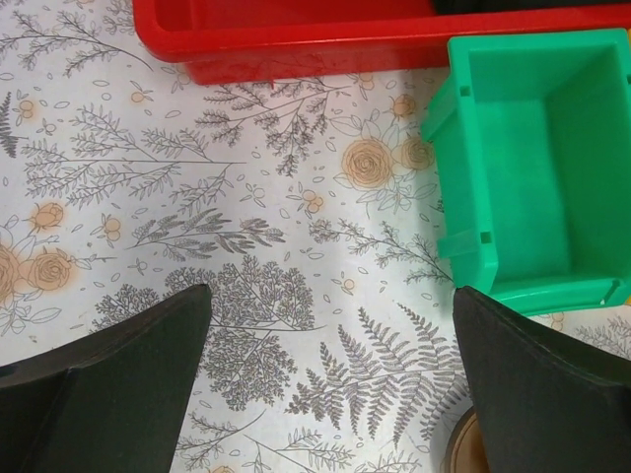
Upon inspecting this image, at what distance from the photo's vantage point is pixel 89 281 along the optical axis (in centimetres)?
30.3

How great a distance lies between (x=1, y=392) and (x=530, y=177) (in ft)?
1.13

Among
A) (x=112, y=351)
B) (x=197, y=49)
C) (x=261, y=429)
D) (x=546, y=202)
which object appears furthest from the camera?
(x=546, y=202)

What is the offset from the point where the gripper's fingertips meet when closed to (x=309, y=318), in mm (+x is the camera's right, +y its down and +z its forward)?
(-11, 39, 156)

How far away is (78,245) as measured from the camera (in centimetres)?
30.6

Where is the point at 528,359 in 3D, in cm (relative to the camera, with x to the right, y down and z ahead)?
(4.7, 2.7, 9.0)

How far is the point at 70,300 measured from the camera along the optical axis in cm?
30.1

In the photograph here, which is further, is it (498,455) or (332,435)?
(332,435)

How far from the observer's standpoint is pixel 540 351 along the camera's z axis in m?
0.09

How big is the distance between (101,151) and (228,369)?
0.18 metres

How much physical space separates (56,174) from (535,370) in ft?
1.09

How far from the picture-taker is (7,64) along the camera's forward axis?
0.32 metres

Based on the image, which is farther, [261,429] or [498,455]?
[261,429]

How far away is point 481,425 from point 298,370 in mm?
194

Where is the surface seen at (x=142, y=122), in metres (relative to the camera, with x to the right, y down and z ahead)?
(-0.127, -0.084, 0.320)

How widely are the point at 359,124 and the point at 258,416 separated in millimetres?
226

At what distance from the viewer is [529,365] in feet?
0.29

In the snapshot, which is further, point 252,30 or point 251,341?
point 251,341

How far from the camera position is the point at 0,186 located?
31.0 cm

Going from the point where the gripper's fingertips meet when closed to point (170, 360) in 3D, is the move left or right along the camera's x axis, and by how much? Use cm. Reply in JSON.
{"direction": "left", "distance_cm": 4.5}

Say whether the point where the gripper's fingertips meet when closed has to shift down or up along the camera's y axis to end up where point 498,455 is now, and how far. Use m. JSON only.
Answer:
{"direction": "down", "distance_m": 0.037}

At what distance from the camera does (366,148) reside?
324 millimetres

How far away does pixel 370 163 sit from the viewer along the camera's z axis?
0.32 m

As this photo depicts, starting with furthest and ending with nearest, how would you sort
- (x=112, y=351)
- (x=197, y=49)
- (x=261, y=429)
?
1. (x=261, y=429)
2. (x=197, y=49)
3. (x=112, y=351)

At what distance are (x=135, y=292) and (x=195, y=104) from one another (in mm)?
144

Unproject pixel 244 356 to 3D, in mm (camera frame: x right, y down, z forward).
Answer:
(-50, 84, 300)

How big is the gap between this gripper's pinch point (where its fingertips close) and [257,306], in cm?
16.6
